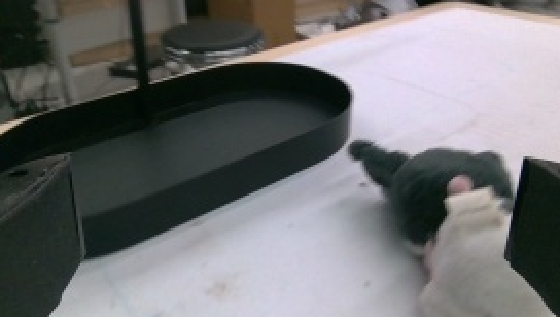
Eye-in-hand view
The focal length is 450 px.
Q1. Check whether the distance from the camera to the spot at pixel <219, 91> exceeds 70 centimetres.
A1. no

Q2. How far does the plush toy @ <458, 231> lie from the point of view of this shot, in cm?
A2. 18.8 centimetres.

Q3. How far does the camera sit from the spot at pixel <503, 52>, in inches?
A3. Maybe 21.8 inches.

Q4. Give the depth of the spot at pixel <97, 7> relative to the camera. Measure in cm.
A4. Around 196.5 centimetres.

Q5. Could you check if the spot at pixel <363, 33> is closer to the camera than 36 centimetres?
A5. no

